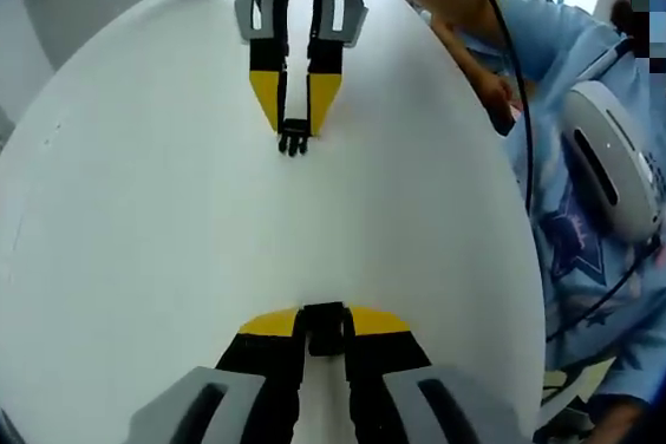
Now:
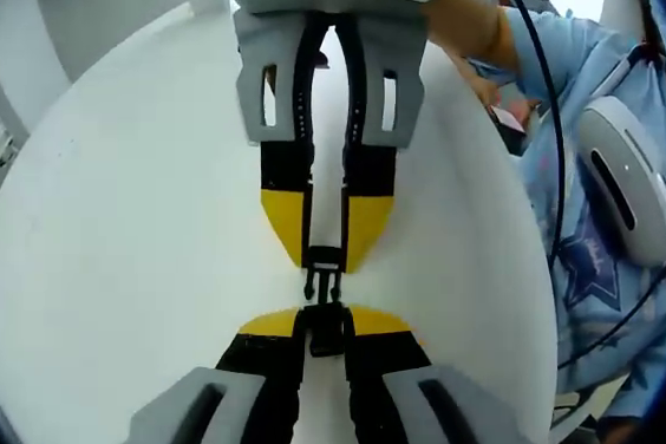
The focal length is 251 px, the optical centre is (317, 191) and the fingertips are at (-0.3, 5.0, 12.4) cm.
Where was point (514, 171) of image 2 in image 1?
[500, 147]
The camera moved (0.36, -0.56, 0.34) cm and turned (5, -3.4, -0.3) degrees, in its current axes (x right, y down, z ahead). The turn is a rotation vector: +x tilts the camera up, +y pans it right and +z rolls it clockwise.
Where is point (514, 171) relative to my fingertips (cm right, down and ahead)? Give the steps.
Match in image 1: (500, 147)
Lens distortion: too large to triangulate
Estimated depth ≈ 16.8 cm
Right of the camera ≈ 17.2 cm
Down from the camera ≈ -1.7 cm
From the fingertips = (right, down, depth) - fingertips = (17.2, -1.7, 16.8) - (-0.3, 5.0, 12.4) = (17.5, -6.7, 4.4) cm
Between the fingers? no
